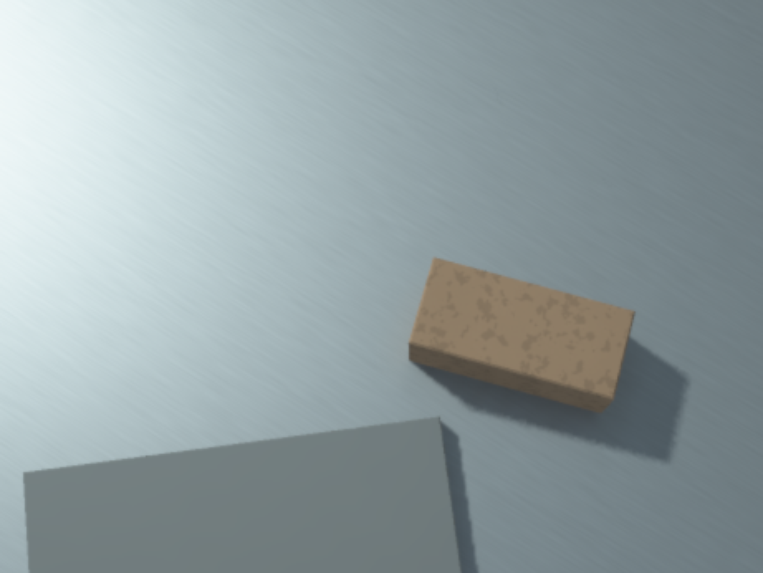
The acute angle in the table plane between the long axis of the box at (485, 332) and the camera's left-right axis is 16 degrees.
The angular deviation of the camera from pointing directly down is 15 degrees.
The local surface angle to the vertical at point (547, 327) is 90 degrees.
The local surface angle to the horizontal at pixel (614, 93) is 0 degrees.
